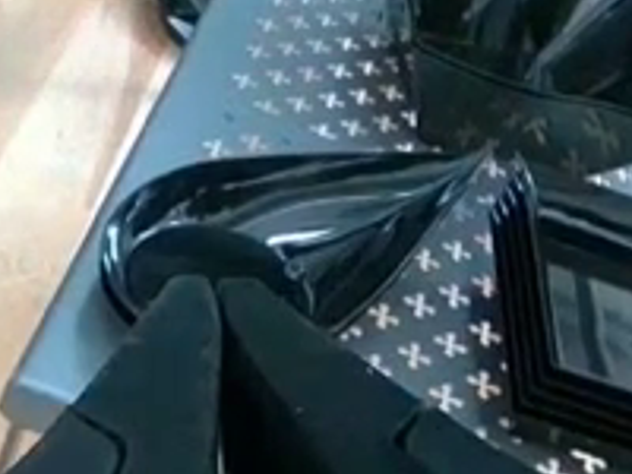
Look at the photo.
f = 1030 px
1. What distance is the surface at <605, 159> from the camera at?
28.5 cm.
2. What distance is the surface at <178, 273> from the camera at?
20.7 cm.
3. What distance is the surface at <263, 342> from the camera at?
9.1 cm.
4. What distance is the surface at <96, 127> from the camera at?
47.8 cm.
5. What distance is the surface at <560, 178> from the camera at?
25.3 cm.
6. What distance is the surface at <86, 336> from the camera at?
19.9 cm.
